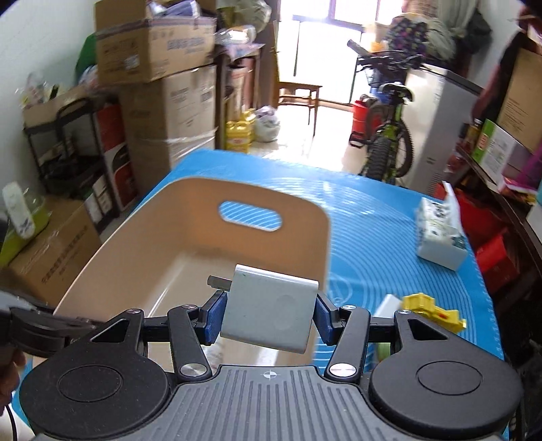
> Does the white charger block at pixel (270, 308) stretch wider than 7.6 centimeters? Reply YES or NO.
NO
> What is the distance between the camera and the bicycle at pixel (382, 143) in centimeters?
68.0 centimeters
> For this image, determine the depth of the white charger block at pixel (270, 308). Measure in centimeters.
11.6 centimeters
